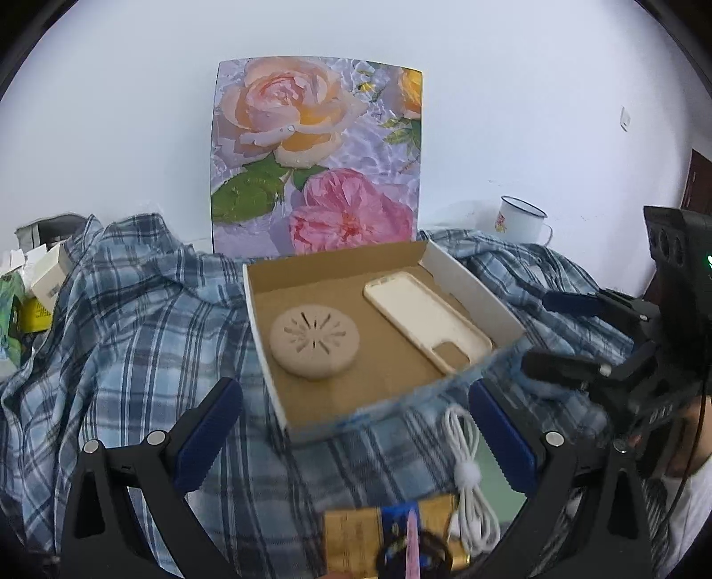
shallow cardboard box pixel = [472, 286]
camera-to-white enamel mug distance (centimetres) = 44.5
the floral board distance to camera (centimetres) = 32.7
